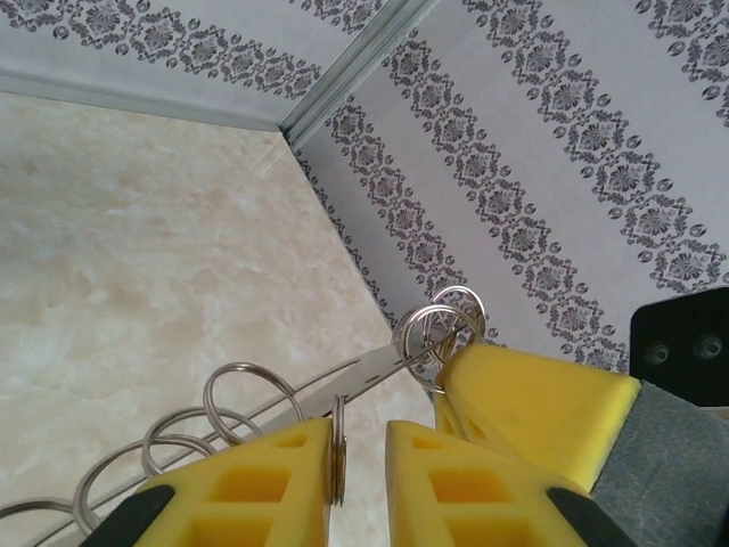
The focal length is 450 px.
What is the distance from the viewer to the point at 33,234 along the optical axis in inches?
14.06

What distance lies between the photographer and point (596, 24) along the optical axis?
1.669 ft

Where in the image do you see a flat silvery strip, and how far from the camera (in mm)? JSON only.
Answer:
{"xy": [343, 382], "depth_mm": 507}

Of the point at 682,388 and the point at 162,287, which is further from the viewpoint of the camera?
the point at 162,287

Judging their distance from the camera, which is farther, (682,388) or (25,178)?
(25,178)

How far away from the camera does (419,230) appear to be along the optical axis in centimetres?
67.5

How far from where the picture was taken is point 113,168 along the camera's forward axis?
0.444 m

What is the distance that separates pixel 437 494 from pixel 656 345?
0.132 meters

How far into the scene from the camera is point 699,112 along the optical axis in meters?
0.469

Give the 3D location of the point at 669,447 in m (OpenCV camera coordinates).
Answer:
(0.068, 0.037, 0.096)

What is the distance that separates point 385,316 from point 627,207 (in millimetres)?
370

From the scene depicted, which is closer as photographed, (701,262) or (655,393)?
(655,393)

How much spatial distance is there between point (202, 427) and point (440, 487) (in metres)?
0.348

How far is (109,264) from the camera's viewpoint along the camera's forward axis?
39.0 cm

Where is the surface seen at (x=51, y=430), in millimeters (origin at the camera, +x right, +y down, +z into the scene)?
(-207, 104, 300)

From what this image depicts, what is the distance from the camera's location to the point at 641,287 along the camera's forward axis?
52.3 cm

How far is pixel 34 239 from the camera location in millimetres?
356

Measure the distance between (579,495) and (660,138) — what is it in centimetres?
55.8
